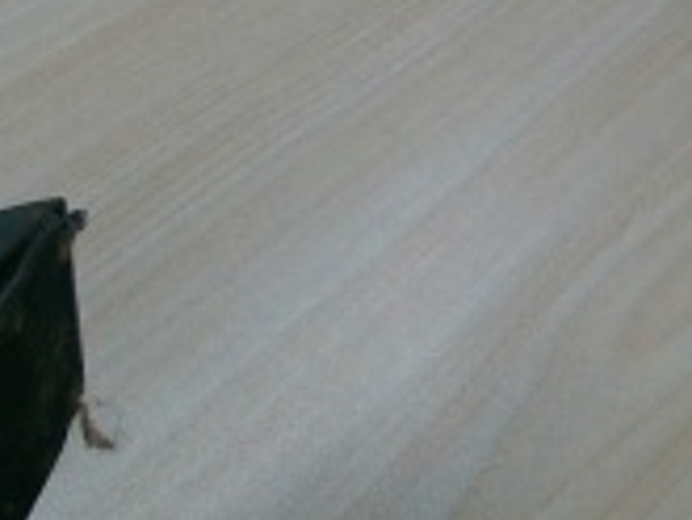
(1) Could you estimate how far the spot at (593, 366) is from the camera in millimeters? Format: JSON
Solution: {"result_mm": 157}
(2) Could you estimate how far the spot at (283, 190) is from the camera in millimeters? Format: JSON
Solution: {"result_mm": 173}
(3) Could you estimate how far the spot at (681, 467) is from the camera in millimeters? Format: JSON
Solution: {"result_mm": 148}
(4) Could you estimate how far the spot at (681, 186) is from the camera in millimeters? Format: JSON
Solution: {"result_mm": 180}
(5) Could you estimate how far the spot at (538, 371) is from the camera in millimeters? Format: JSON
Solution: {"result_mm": 156}
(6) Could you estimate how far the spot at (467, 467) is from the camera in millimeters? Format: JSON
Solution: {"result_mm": 146}
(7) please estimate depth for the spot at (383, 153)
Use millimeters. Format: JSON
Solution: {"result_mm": 180}
